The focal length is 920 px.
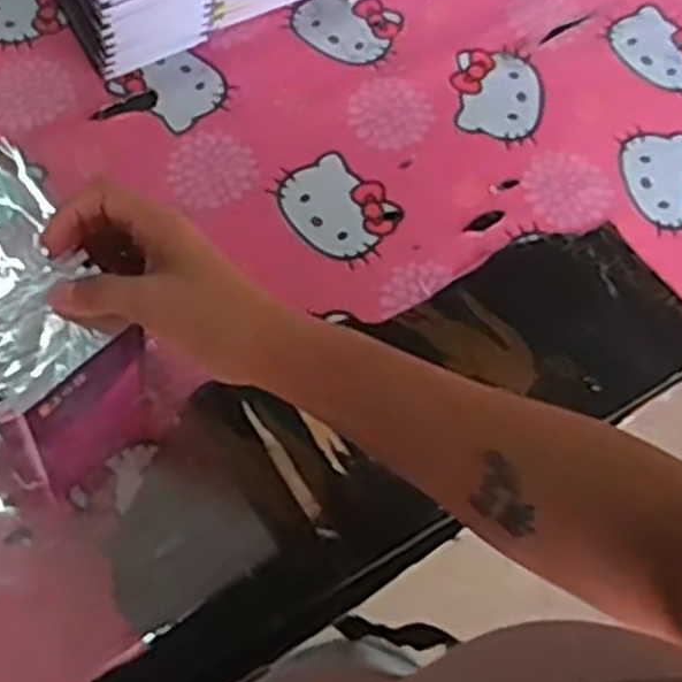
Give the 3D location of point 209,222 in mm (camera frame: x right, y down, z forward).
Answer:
(-94, -84, 645)

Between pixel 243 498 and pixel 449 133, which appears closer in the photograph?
pixel 243 498

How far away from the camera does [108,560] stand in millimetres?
557

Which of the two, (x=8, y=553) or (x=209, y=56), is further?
(x=209, y=56)

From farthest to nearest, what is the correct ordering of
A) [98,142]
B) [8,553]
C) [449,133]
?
[449,133]
[98,142]
[8,553]

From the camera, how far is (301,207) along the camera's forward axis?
66.4 centimetres

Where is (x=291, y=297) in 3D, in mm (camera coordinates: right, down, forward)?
(-36, -31, 644)

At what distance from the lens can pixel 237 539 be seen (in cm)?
57.9

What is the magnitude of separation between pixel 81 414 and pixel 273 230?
7.45 inches

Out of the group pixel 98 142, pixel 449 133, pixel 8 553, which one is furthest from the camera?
pixel 449 133

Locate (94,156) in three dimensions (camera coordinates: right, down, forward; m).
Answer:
(-0.178, -0.132, 0.635)

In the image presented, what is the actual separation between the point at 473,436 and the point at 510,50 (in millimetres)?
417

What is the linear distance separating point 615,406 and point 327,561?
0.741ft

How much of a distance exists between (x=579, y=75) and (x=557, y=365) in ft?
0.839

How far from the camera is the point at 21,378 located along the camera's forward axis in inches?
17.53

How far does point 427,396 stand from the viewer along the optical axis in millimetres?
453

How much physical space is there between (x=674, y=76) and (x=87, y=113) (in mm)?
480

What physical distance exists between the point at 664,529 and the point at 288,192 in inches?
13.15

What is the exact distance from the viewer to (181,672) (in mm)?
552

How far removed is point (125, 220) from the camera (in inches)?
17.95

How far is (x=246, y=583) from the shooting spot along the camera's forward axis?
57.3cm

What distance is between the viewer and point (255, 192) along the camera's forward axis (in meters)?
0.658
